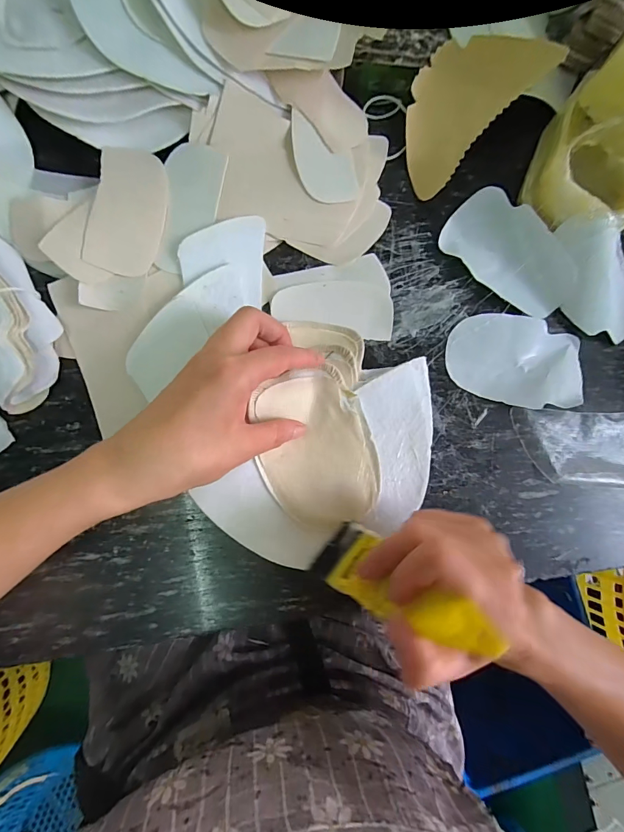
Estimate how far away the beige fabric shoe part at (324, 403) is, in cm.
26.7
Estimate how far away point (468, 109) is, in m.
0.299
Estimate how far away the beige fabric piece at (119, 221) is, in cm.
26.5
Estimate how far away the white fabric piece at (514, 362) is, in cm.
29.9
